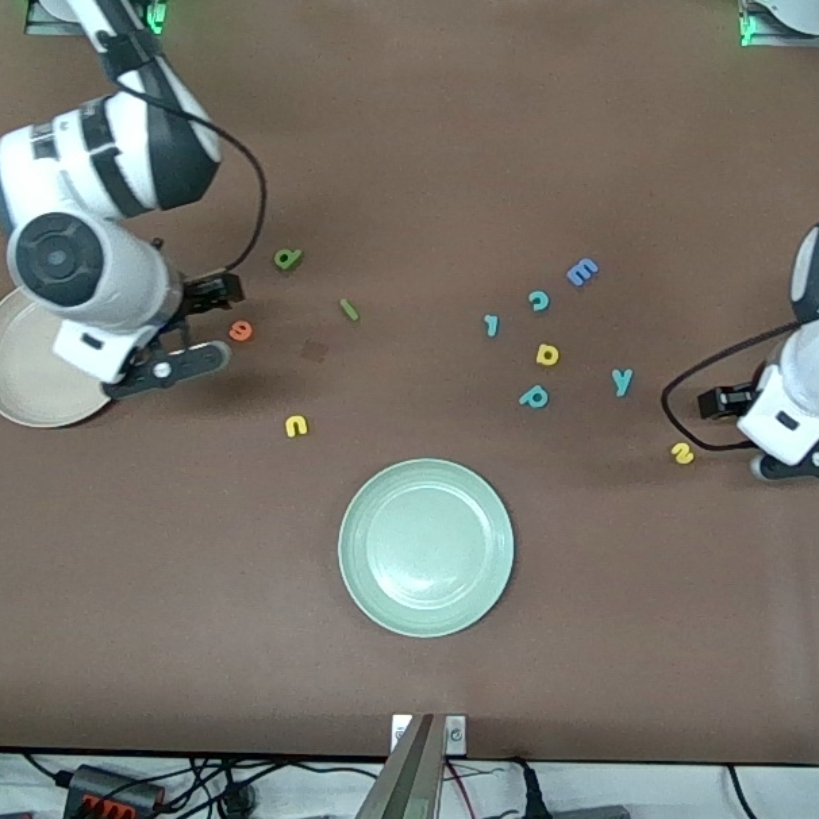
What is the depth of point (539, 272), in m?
1.145
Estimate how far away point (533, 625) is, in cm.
100.6
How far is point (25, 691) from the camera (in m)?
0.978
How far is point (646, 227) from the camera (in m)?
1.166
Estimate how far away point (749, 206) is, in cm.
117.5
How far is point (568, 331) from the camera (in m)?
1.119
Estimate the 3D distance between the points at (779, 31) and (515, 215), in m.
0.487
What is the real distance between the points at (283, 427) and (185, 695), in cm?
31.6
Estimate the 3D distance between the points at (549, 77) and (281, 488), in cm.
66.9
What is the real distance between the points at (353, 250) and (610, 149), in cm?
37.6
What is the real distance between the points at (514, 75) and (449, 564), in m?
0.669
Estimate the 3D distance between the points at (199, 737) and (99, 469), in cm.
32.9
